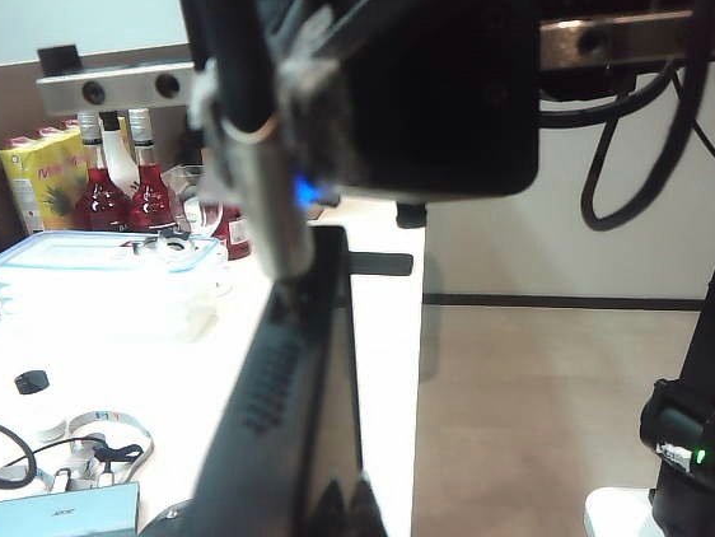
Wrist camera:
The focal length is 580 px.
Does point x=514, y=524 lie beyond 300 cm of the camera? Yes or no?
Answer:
No
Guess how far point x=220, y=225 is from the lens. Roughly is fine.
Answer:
104 cm
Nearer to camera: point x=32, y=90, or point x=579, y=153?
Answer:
Point x=32, y=90
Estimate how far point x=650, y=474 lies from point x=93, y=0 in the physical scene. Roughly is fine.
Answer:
216 cm
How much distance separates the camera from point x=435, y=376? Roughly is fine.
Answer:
200 cm
